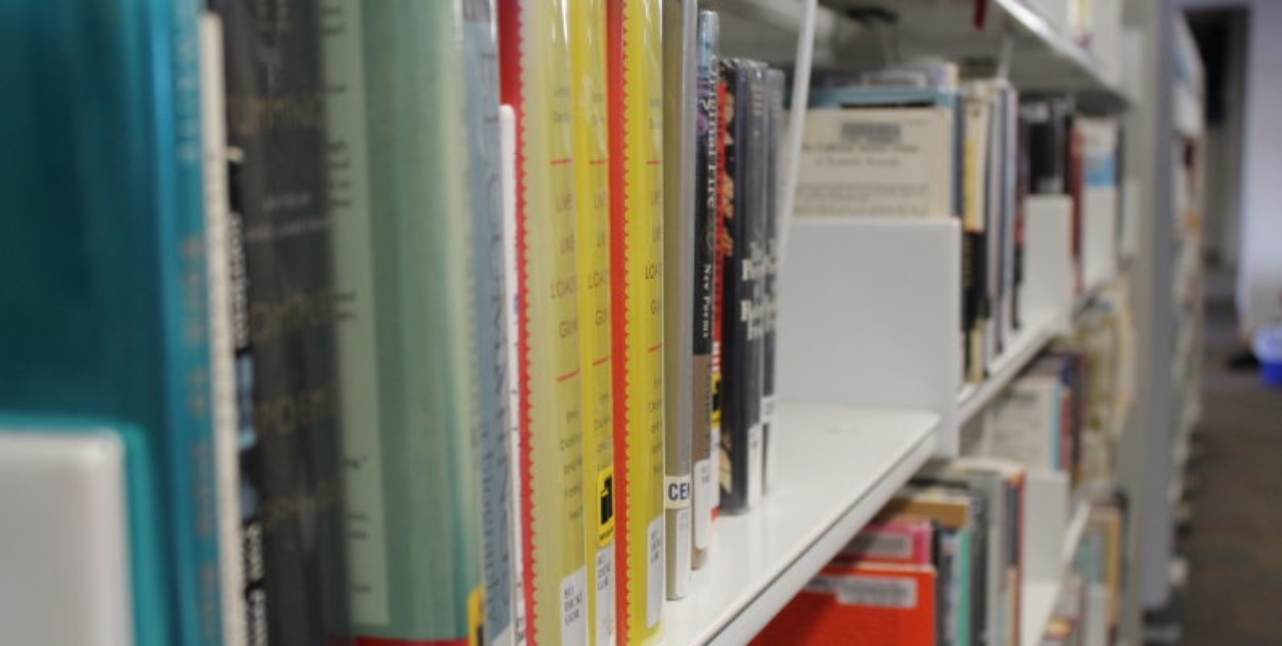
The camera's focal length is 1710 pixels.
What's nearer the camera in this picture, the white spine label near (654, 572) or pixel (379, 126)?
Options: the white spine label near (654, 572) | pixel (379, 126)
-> pixel (379, 126)
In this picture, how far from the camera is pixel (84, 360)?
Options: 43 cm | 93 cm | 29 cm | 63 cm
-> 43 cm
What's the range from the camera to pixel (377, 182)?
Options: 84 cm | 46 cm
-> 46 cm
